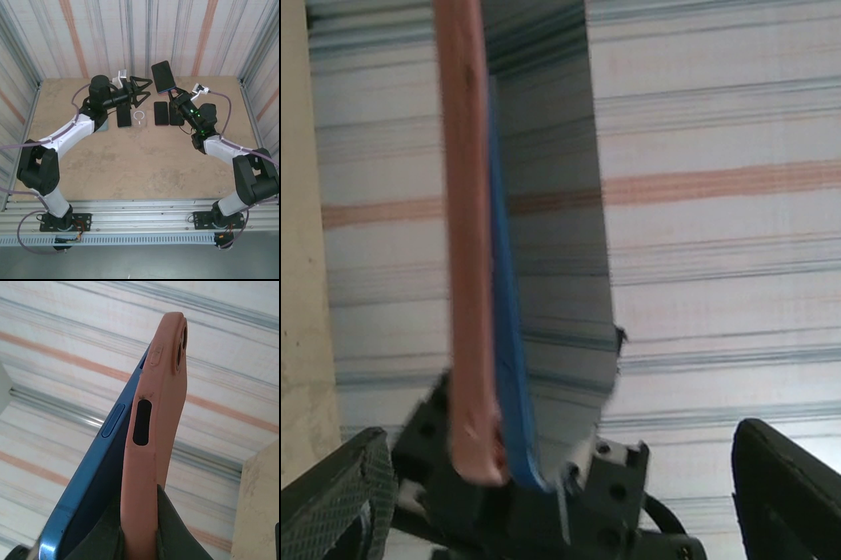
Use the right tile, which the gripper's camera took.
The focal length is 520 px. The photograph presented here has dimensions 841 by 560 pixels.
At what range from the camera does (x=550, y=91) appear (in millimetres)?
105

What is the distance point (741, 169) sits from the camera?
2.152 feet

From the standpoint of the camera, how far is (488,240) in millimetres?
110

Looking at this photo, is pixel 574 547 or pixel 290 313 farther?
pixel 290 313

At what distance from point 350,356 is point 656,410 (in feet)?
1.36

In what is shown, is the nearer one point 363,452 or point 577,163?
point 363,452

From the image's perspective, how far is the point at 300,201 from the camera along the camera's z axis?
57.9 cm

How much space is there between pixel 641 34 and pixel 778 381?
0.48 m

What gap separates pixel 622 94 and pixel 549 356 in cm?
59.9

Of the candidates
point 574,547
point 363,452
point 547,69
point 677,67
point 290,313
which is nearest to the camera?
point 363,452

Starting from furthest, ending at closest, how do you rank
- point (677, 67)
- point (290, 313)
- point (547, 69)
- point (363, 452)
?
point (677, 67) > point (290, 313) > point (547, 69) > point (363, 452)

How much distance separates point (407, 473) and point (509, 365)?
0.381ft

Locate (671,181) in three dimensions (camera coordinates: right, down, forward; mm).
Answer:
(140, -125, 663)

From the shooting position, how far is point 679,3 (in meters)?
0.64

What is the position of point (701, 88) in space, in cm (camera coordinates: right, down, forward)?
(17.8, -24.2, 65.2)

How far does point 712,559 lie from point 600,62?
2.170 ft

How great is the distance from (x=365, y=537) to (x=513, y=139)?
0.251 feet

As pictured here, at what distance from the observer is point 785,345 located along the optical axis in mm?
667

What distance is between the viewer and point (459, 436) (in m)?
0.12

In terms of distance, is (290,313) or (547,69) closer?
(547,69)

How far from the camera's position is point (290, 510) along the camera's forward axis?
64mm

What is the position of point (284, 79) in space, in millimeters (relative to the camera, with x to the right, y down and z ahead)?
(-305, -221, 559)

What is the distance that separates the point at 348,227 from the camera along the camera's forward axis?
2.266 ft
